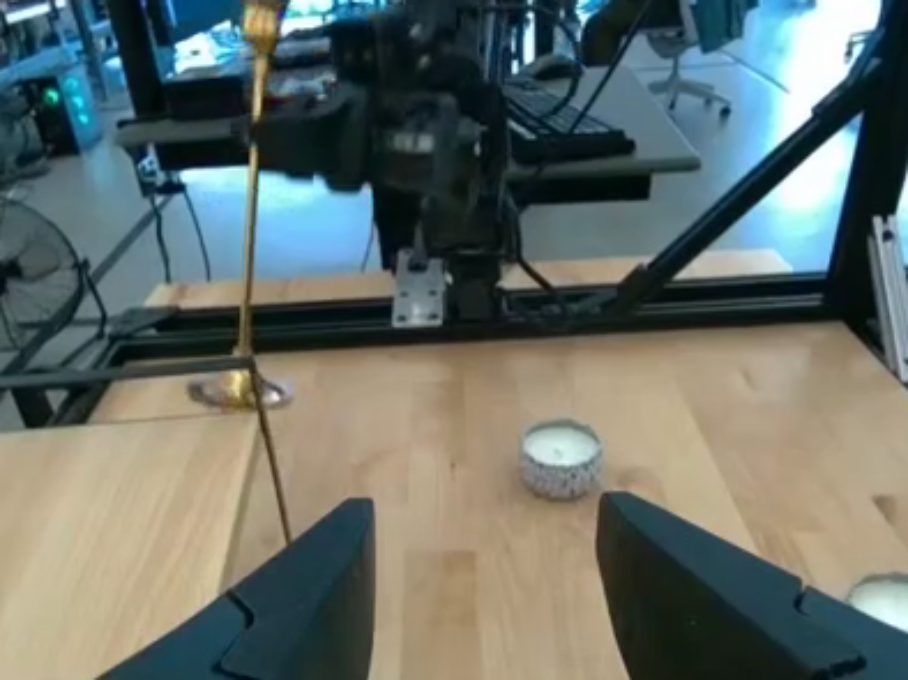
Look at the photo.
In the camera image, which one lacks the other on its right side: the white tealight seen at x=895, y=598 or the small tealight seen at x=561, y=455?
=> The white tealight
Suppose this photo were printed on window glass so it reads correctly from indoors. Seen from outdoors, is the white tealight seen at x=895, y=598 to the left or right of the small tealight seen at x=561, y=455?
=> Left
